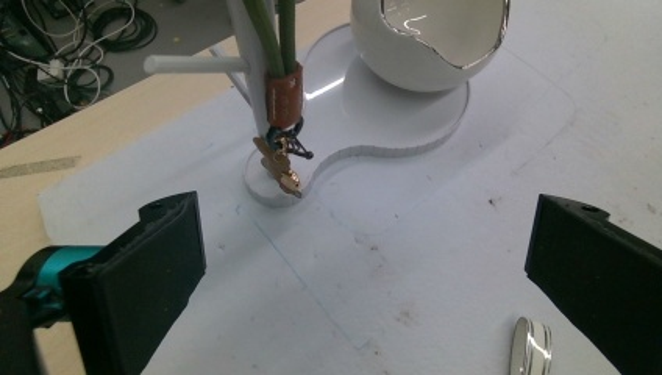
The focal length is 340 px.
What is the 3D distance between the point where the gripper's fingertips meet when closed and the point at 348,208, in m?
0.17

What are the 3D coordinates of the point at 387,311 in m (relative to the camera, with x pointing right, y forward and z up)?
(0.042, 0.252, -0.093)

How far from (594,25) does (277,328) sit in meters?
0.49

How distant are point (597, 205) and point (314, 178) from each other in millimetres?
253

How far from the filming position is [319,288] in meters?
0.26

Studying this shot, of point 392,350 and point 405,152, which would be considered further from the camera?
point 405,152

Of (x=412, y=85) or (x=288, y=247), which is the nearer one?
(x=288, y=247)

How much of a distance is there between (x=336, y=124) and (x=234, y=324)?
0.18 m

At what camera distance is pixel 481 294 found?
0.856ft

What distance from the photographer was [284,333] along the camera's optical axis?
24.2 centimetres

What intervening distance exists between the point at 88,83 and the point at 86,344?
1346mm

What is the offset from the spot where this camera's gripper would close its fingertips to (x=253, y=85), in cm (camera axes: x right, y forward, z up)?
(-5.1, 6.6, 6.2)

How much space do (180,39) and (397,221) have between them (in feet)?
4.21

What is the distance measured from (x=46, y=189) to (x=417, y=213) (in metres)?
0.31

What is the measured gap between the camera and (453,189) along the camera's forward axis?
0.981 feet

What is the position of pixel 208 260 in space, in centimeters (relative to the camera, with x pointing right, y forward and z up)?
(-9.5, 26.3, -5.6)

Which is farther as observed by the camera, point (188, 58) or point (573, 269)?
point (188, 58)

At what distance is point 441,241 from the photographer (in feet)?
0.91

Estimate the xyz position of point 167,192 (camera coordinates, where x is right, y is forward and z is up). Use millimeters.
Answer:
(-138, 286, -5)

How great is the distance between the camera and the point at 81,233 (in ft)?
0.88

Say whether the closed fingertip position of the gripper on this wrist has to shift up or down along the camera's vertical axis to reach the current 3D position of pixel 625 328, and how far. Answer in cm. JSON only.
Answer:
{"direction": "down", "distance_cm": 2.1}

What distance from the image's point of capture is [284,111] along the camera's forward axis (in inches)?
7.30

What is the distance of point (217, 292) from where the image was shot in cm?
25.2

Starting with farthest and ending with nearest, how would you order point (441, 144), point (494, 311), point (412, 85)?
1. point (441, 144)
2. point (412, 85)
3. point (494, 311)

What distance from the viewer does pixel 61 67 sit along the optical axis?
1113 millimetres

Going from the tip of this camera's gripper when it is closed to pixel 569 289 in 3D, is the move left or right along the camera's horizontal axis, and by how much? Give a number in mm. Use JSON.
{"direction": "right", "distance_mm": 49}

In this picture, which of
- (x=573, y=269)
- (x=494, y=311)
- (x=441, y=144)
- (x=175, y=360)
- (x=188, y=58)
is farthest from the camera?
(x=441, y=144)
